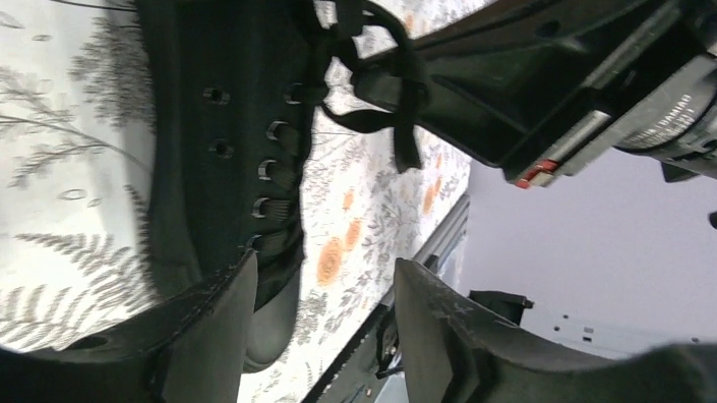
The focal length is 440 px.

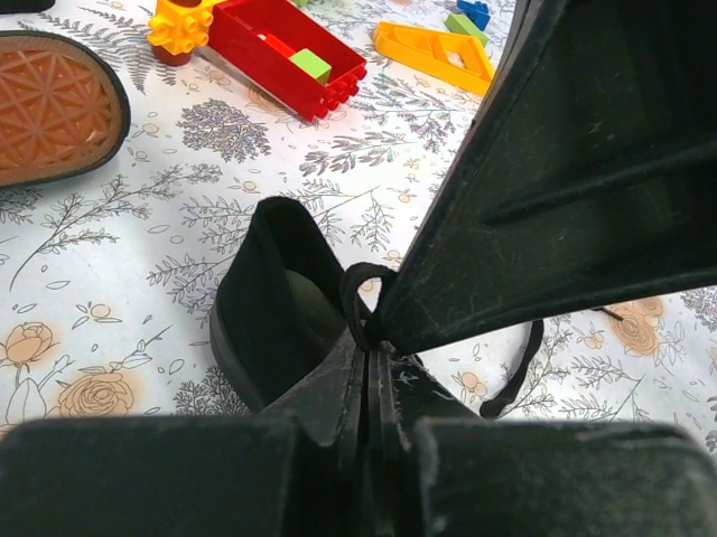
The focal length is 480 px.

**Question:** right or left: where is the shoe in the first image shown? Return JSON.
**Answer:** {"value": "left"}

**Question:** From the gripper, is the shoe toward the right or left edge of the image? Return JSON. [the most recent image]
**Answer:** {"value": "left"}

